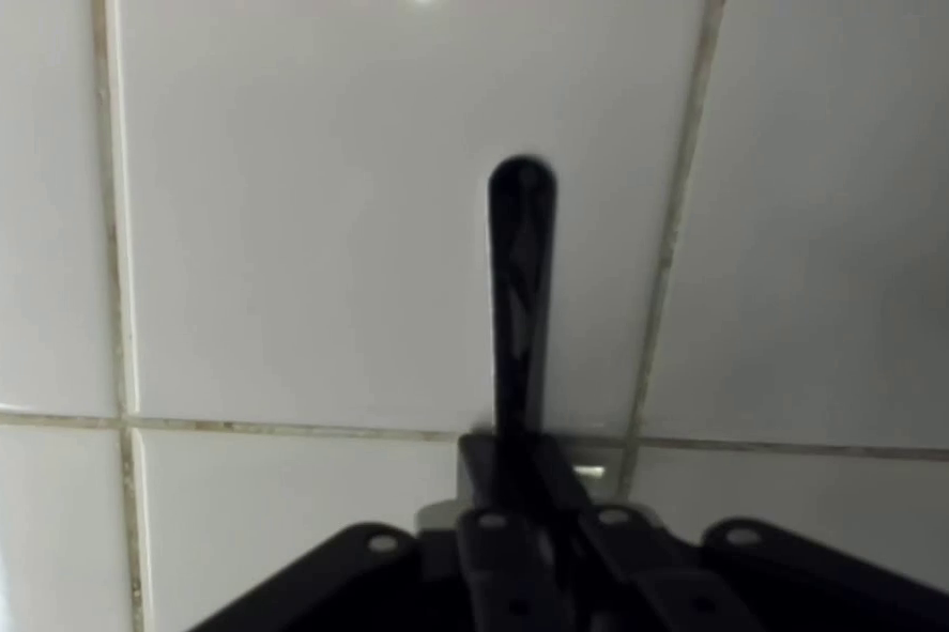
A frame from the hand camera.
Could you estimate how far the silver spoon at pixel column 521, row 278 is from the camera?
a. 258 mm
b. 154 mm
b
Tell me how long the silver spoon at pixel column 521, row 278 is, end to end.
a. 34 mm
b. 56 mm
b
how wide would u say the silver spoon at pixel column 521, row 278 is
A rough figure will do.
11 mm
